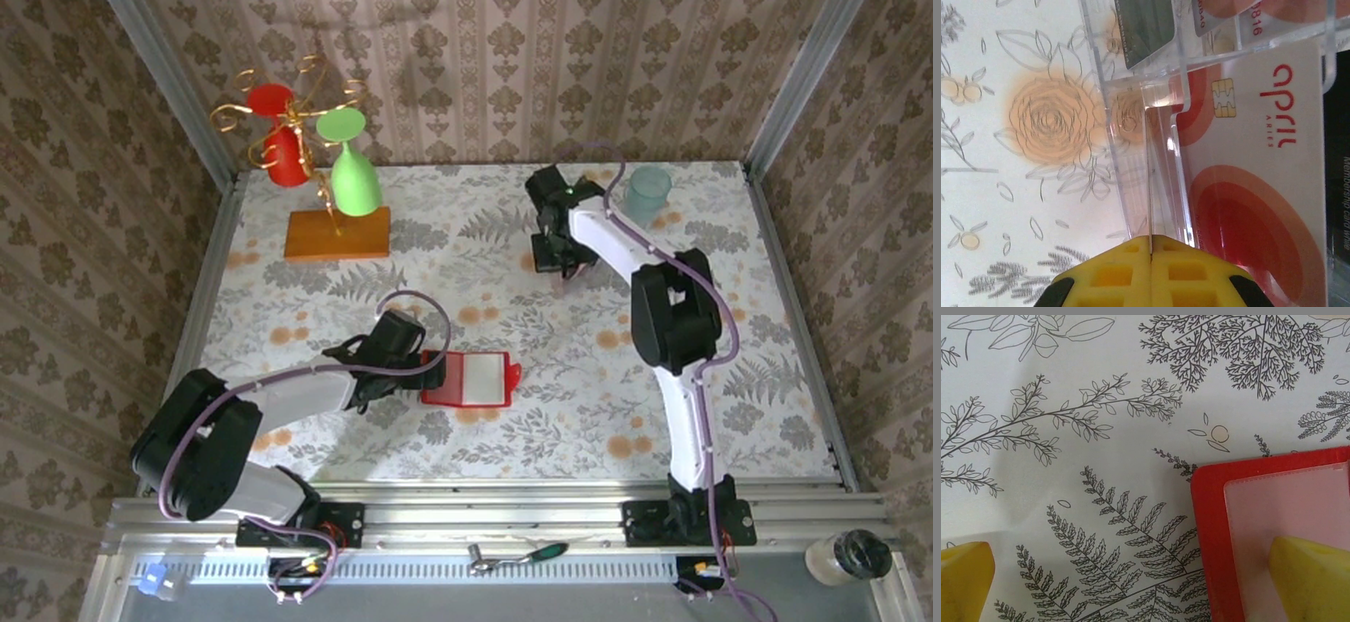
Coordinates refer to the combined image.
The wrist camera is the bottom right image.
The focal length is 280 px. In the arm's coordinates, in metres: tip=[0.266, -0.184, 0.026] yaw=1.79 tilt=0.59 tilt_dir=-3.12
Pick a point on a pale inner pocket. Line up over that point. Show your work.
Pale inner pocket: pixel (1293, 509)
Going straight down, the gripper lands at: (1126, 545)
Error right in the picture ≈ 0.068 m
Error up in the picture ≈ 0.011 m
Picture right, in the arm's axes = (cos(yaw), sin(yaw)) = (cos(1.79), sin(1.79)) = (-0.217, 0.976)
Picture up, in the arm's axes = (-sin(yaw), cos(yaw)) = (-0.976, -0.217)
Move = error right × picture right + error up × picture up = 0.068 × (-0.217, 0.976) + 0.011 × (-0.976, -0.217) = (-0.025, 0.064) m
New position = tip + move = (0.266, -0.184) + (-0.025, 0.064) = (0.241, -0.120) m
Length of the move = √((-0.025)² + 0.064²) = 0.069 m
Already lined up (within 0.02 m)? 0.069 ≥ 0.02, so no
